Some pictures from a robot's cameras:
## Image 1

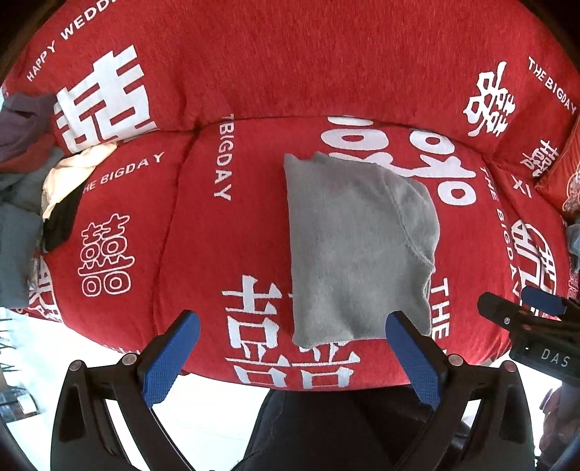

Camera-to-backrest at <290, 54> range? 25.0 cm.
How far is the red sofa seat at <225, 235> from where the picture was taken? 34.6 cm.
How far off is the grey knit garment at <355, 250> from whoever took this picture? 27.5 cm.
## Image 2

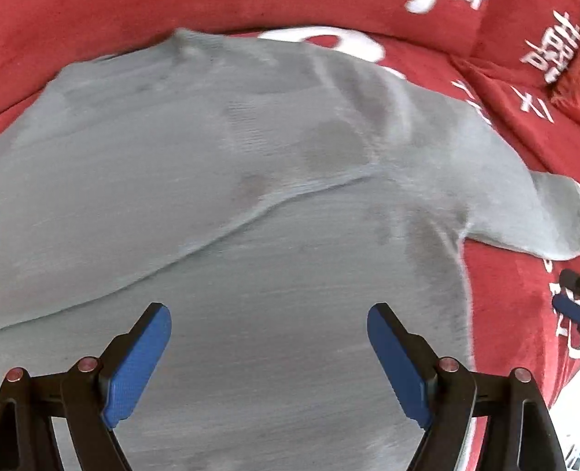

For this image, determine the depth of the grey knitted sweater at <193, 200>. 16.4 cm.
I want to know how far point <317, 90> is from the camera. 19.8 cm.
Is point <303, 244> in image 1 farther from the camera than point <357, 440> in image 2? Yep.
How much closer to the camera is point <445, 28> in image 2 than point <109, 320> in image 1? 10.3 cm.
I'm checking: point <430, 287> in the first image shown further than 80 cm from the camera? Nope.
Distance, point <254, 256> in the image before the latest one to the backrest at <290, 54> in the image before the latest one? 32.4 cm.
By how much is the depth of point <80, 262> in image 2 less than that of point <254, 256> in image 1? 19.0 cm.
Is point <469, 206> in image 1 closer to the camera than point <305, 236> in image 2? Nope.
